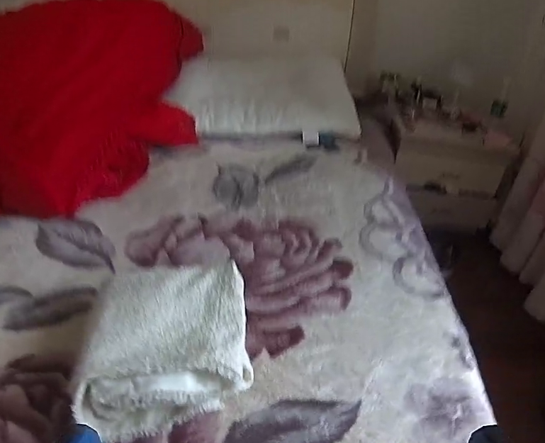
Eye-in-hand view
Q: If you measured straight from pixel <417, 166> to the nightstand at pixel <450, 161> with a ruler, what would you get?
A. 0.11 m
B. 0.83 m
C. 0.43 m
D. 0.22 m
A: A
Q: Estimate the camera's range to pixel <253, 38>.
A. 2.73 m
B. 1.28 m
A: B
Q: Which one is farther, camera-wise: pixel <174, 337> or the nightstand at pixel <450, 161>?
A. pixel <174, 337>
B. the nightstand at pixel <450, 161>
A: B
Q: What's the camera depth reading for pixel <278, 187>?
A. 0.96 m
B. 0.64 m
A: A
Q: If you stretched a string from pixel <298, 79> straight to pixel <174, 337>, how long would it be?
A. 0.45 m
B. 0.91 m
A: B
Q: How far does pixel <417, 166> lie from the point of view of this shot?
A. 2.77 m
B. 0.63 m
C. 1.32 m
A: C
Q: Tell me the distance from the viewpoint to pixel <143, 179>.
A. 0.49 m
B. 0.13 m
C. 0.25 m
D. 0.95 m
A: D
